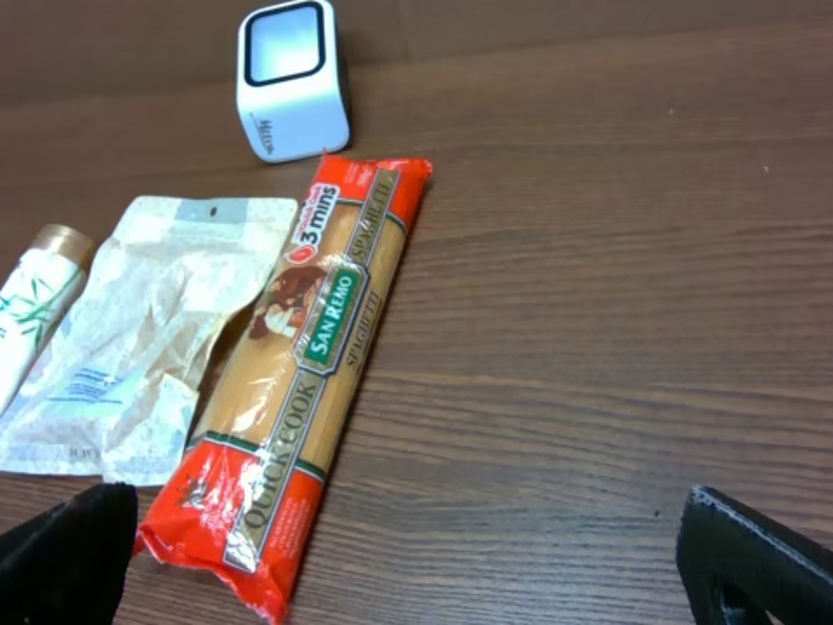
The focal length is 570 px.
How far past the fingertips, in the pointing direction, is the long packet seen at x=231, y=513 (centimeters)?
12.8

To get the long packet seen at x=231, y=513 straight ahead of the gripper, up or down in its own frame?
down

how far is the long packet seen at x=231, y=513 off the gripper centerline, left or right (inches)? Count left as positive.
+3.2

